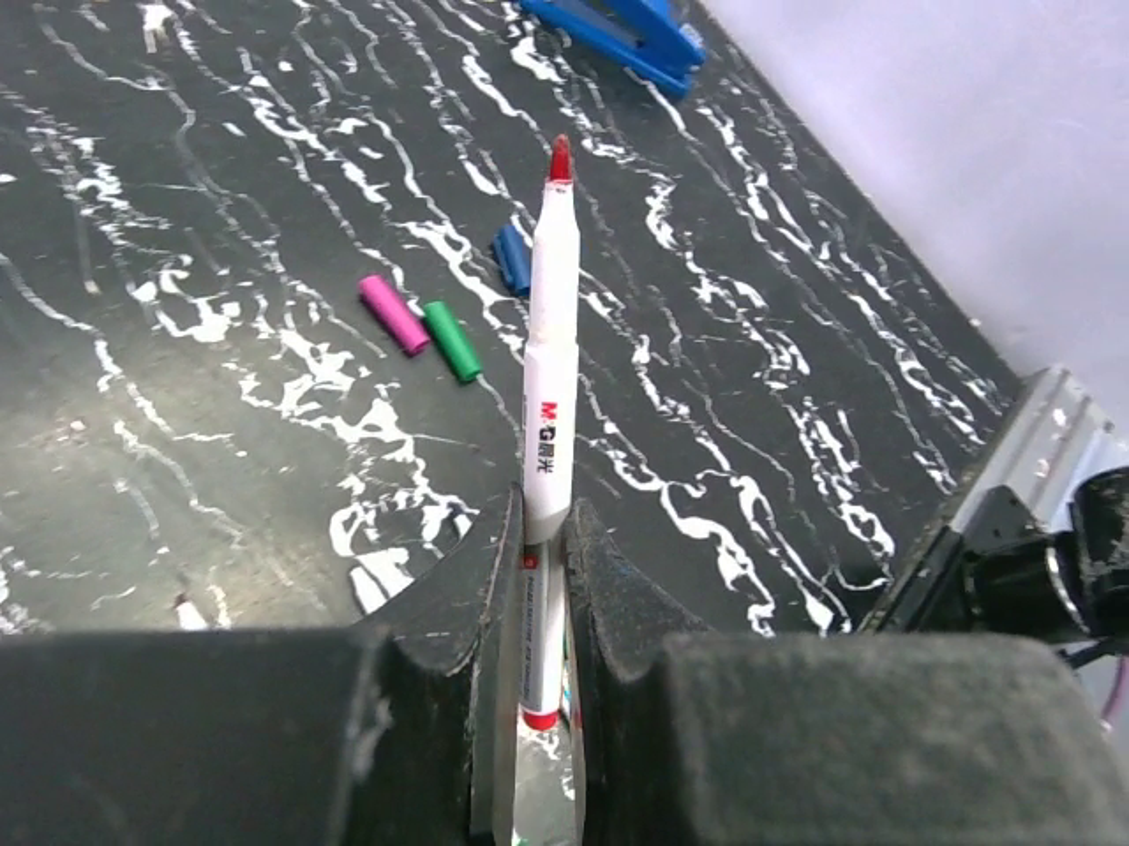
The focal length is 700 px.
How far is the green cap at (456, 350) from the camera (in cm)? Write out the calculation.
Real size ≈ 4.4 cm
Edge pixels: (430, 302), (473, 379)
Size in the image = √((473 - 430)² + (379 - 302)²) = 88 px
Depth = focal length · real size / size in the image = 700 · 4.4 / 88 = 35.0 cm
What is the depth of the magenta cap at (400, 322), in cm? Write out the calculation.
Real size ≈ 4.4 cm
Edge pixels: (365, 279), (422, 348)
Size in the image = √((422 - 365)² + (348 - 279)²) = 89 px
Depth = focal length · real size / size in the image = 700 · 4.4 / 89 = 34.6 cm
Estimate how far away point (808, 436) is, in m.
0.436
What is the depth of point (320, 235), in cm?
34.3
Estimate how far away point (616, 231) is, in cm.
43.8
